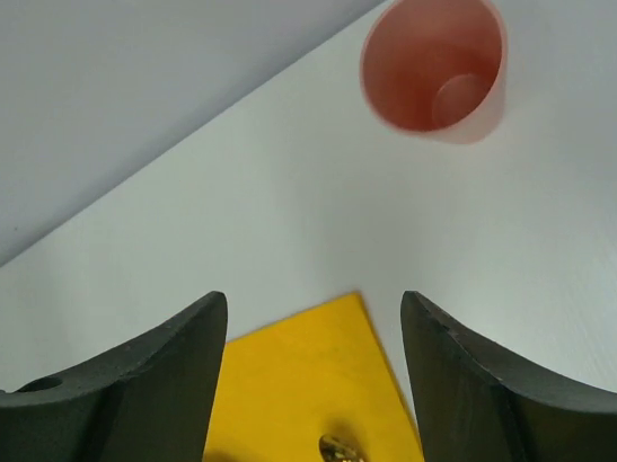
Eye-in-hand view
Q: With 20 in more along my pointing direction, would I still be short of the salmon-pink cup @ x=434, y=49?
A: no
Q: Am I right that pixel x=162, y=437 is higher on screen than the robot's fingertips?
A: No.
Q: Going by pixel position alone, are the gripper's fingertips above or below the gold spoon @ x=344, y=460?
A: The gripper's fingertips appear above the gold spoon @ x=344, y=460 in the 2D image.
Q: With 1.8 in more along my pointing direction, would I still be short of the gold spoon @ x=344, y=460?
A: no
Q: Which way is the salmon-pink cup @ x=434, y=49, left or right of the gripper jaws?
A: Right, no doubt.
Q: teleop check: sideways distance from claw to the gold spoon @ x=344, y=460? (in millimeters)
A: My estimate is 23 mm right.
